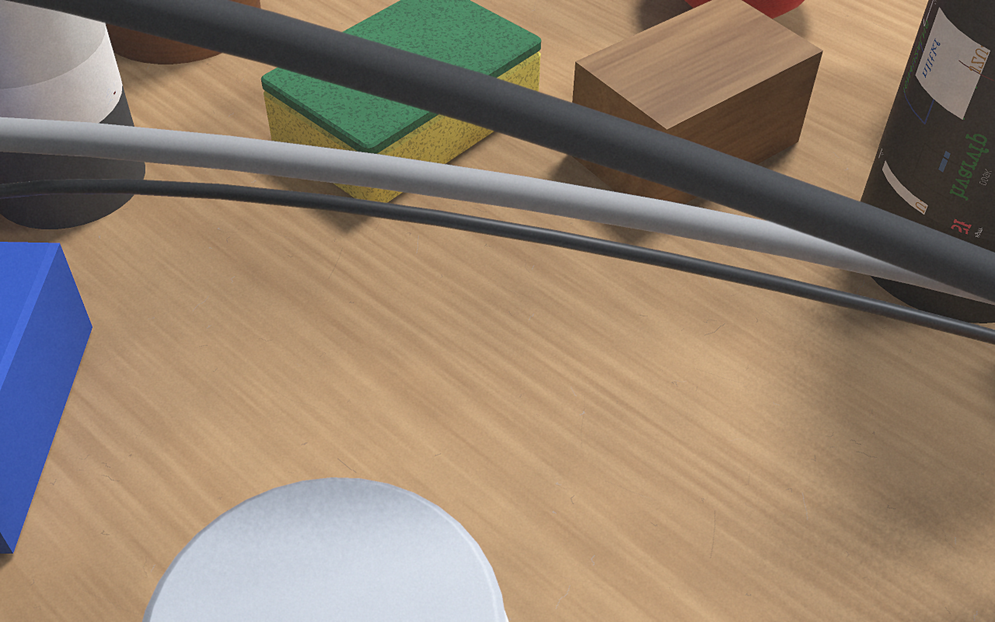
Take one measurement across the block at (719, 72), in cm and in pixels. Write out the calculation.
Actual size ≈ 8.0 cm
Edges: (623, 40), (808, 102)
Size in pixels = sqrt((808 - 623)^2 + (102 - 40)^2) = 195 px
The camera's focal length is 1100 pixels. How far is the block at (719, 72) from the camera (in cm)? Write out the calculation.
Distance = focal length * actual size / size in pixels = 1100 * 8.0 / 195 = 45.1 cm
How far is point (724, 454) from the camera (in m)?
0.356
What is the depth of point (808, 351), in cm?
38.6
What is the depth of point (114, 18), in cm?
17.9
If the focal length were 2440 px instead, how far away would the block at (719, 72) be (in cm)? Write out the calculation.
Distance = focal length * actual size / size in pixels = 2440 * 8.0 / 195 = 100.1 cm
